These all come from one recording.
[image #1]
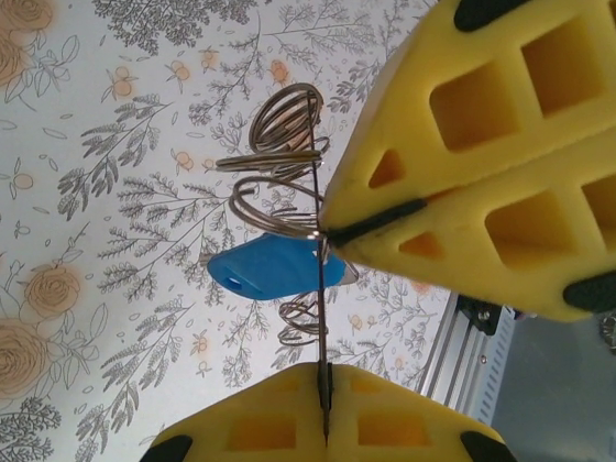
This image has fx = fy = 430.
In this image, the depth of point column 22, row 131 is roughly 252 mm.
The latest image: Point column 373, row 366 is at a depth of 390 mm.
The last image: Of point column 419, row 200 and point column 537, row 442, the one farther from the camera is point column 537, row 442.
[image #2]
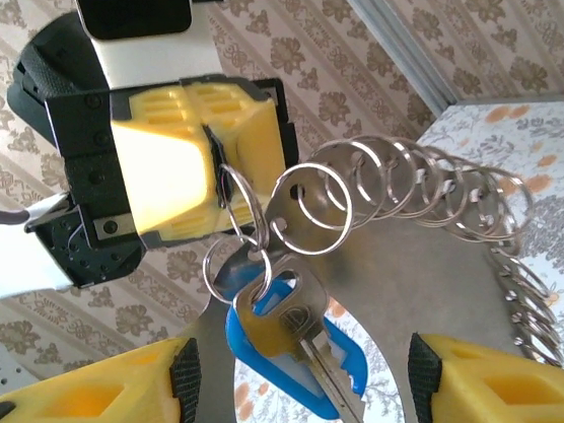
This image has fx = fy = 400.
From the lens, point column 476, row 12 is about 579 mm away.
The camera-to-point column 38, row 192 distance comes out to 686 mm.
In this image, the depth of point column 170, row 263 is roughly 765 mm.
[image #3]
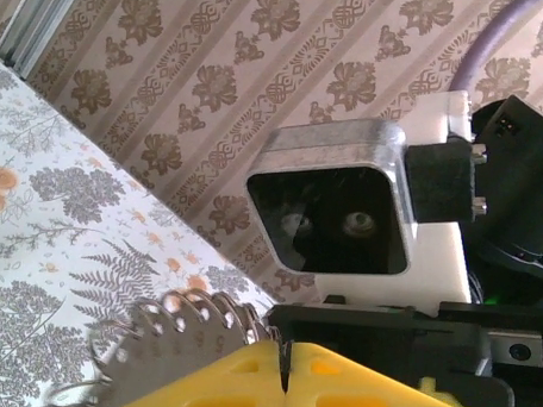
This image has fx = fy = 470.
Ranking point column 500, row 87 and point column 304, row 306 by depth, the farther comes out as point column 500, row 87.
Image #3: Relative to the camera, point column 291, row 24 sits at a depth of 618 mm.
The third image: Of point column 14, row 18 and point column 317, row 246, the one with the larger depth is point column 14, row 18.
